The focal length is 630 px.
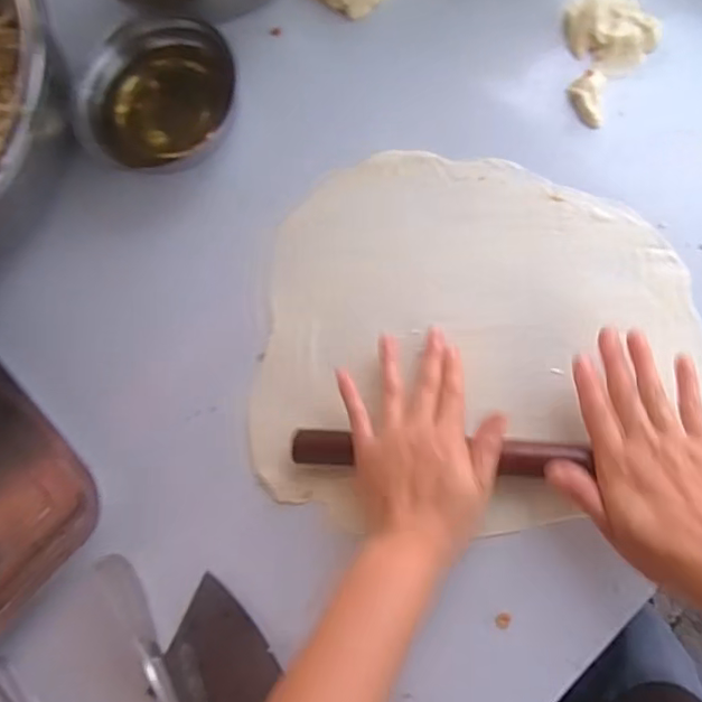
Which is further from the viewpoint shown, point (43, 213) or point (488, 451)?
point (43, 213)

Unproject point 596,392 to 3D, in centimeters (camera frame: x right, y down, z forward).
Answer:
(16.9, 2.7, 41.5)

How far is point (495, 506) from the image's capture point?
1.482 ft

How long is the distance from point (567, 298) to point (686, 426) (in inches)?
4.94

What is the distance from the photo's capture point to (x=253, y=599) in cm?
52.6

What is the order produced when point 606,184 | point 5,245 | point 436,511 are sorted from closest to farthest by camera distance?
point 436,511
point 606,184
point 5,245

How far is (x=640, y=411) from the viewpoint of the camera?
0.405 metres

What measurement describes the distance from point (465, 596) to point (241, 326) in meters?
0.338

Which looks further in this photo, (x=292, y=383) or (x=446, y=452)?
(x=292, y=383)

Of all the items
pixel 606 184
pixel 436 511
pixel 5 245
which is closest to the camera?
pixel 436 511

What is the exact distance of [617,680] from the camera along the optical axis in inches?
28.51

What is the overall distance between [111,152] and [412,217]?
0.258 meters

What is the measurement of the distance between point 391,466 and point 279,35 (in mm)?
400

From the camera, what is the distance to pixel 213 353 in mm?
647

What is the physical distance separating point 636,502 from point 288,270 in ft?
1.015

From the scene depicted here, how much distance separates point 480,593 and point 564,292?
0.754ft

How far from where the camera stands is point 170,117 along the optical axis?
0.571 m

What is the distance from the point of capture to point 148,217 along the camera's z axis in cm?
60.7

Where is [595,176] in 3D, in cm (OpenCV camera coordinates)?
(20.0, -14.2, 49.2)

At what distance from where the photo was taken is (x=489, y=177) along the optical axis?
496 mm

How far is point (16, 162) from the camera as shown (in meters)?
0.479

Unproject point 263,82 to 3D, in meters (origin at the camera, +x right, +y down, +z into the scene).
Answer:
(-0.075, -0.246, 0.585)
